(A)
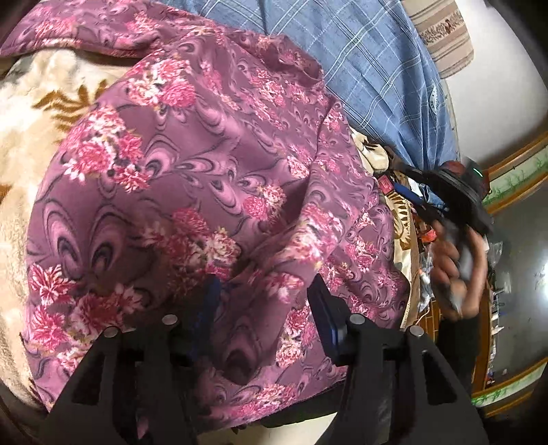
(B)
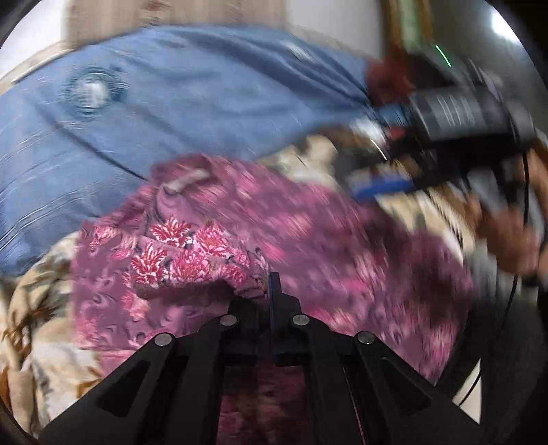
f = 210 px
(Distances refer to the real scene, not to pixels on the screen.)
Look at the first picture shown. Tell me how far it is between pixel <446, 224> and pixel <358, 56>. Approximately 40.3 cm
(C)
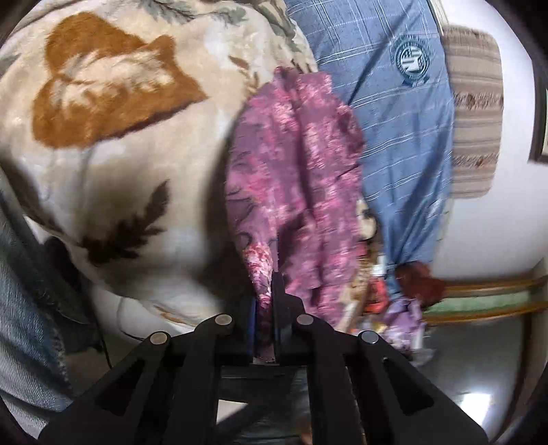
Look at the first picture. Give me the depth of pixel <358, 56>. Approximately 33.0 cm
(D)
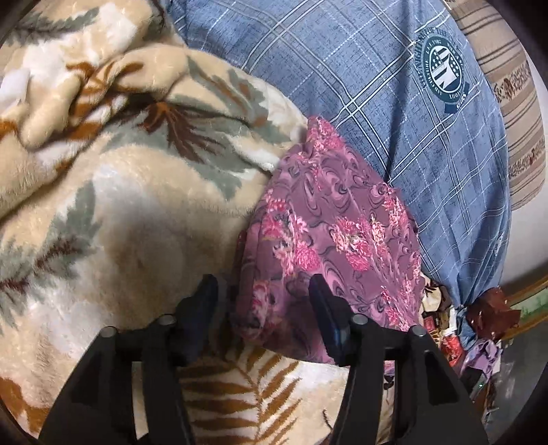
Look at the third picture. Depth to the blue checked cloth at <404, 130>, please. Approximately 45.8 cm
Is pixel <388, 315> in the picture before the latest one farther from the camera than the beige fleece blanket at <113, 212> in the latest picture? Yes
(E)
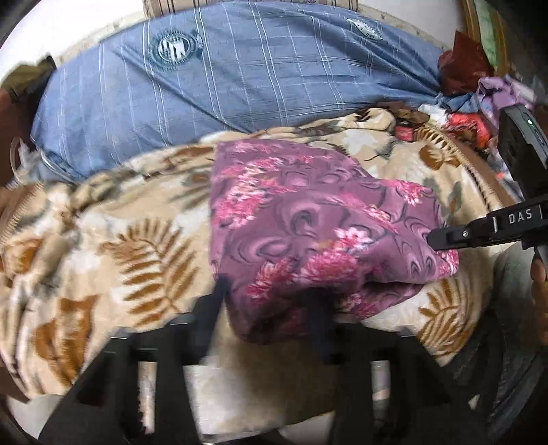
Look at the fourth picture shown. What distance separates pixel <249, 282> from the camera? Approximately 11.1 cm
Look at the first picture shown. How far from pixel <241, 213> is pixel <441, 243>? Approximately 27.0 cm
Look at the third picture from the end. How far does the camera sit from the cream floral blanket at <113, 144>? Approximately 9.5 cm
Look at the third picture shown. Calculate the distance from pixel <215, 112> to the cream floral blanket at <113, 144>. Approximately 8.8 cm
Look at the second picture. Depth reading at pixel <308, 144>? Approximately 50.6 cm
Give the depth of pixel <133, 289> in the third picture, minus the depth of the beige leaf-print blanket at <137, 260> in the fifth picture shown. -7.8 cm
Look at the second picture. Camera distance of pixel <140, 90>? Approximately 30.2 cm
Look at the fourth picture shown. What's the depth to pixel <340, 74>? Approximately 22.4 cm
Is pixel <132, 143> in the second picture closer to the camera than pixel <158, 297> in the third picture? No
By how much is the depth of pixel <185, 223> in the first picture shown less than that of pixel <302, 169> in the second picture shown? 33.4 cm
